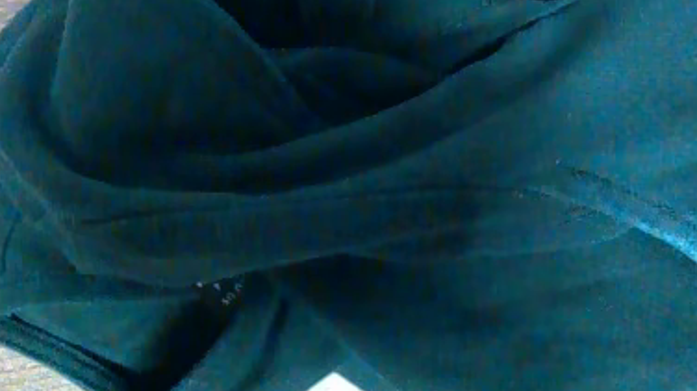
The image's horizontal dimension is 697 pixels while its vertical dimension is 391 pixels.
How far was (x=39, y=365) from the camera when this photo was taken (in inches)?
6.39

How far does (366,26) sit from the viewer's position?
17.2 centimetres

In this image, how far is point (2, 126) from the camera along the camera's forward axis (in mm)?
148

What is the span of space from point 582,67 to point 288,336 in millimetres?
109

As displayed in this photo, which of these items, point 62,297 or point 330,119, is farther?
point 330,119

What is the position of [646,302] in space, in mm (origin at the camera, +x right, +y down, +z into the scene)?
(87, 31, 168)

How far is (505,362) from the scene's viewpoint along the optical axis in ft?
0.537

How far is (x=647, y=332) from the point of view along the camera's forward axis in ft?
0.547

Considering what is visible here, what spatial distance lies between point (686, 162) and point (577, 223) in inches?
1.43

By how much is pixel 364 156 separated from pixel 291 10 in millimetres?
47

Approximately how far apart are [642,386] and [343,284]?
0.298 feet

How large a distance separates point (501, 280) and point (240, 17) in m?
0.103

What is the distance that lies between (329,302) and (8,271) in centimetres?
8.1

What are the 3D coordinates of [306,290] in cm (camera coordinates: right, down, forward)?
(-1.1, 2.5, 16.0)

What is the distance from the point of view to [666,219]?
16.7 centimetres

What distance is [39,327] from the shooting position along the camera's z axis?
153 mm

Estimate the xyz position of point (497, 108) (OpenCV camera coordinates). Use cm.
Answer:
(4.1, -2.4, 16.4)

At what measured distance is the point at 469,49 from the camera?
0.573 ft

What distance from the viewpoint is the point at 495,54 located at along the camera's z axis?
170mm
